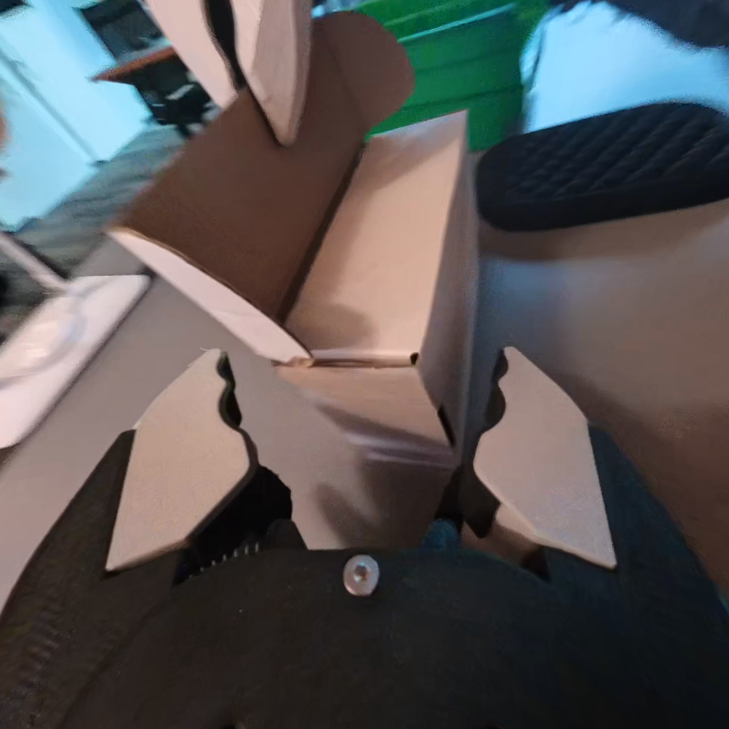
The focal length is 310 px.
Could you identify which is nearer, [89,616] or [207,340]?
[89,616]

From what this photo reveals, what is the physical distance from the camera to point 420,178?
12.9 cm

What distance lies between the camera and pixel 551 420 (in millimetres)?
84

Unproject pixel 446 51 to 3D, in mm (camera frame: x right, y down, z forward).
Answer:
(70, -268, 262)

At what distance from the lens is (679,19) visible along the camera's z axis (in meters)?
0.187

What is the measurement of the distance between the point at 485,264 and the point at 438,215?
14.4cm

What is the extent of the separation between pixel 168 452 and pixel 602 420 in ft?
0.624

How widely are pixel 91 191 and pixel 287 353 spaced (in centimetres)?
470.4

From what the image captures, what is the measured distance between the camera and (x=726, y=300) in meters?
0.172

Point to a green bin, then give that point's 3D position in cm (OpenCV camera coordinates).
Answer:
[453, 79], at (8.1, -25.9, 27.8)

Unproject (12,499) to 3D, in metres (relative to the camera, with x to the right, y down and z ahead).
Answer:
(-0.286, 0.110, 0.249)

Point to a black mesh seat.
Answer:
(599, 165)

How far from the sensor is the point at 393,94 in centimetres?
15.6

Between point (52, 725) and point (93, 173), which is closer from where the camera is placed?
point (52, 725)

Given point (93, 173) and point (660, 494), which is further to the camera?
point (93, 173)

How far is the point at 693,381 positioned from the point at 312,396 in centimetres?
19.2

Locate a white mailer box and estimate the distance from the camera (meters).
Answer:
(378, 252), 0.112 meters

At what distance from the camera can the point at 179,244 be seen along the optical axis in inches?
3.09

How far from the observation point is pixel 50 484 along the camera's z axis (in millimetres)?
245

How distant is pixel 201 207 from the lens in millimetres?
85

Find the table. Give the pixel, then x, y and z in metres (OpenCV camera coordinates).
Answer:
[79,453], at (-0.238, 0.074, 0.255)
